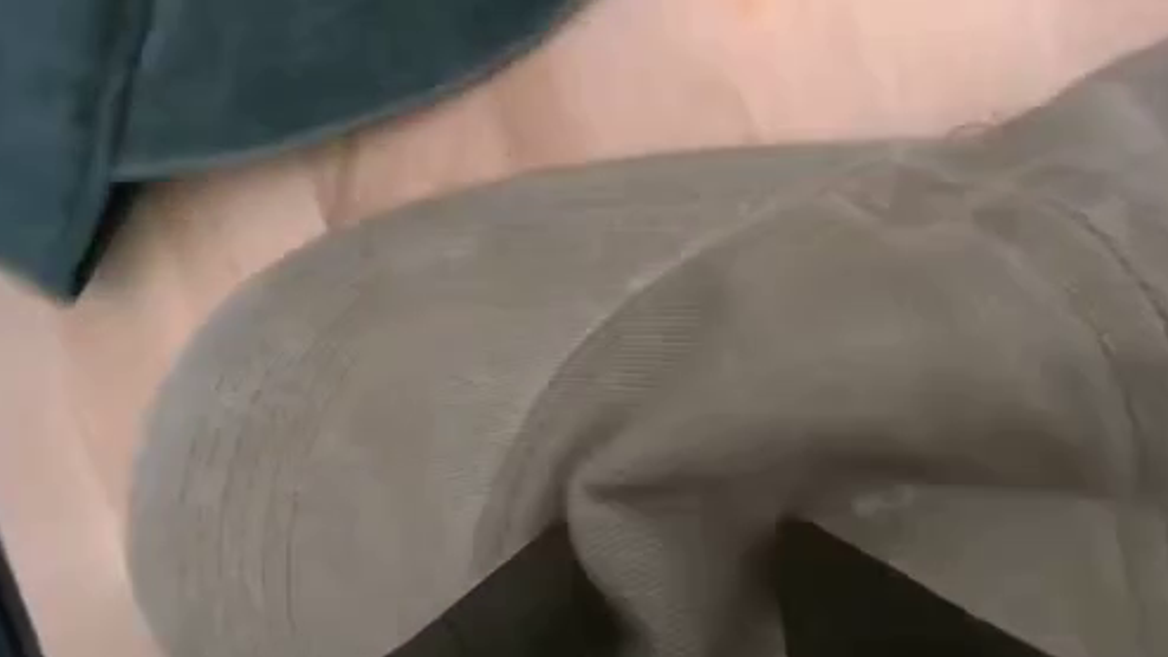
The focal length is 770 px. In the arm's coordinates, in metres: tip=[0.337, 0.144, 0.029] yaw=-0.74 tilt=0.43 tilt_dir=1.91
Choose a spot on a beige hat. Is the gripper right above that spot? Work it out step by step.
Beige hat: pixel (575, 398)
Going straight down, the gripper lands at: (692, 552)
Error right in the picture ≈ -0.021 m
Error up in the picture ≈ 0.020 m
Picture right, in the arm's axes = (cos(yaw), sin(yaw)) = (cos(-0.74), sin(-0.74)) = (0.738, -0.674)
Picture up, in the arm's axes = (-sin(yaw), cos(yaw)) = (0.674, 0.738)
Move = error right * picture right + error up * picture up = -0.021 * (0.738, -0.674) + 0.020 * (0.674, 0.738) = (-0.002, 0.029) m
New position = tip + move = (0.337, 0.144) + (-0.002, 0.029) = (0.335, 0.173) m
Length of the move = sqrt((-0.002)^2 + 0.029^2) = 0.029 m
Lined up (within 0.02 m)? 0.029 >= 0.02, so no
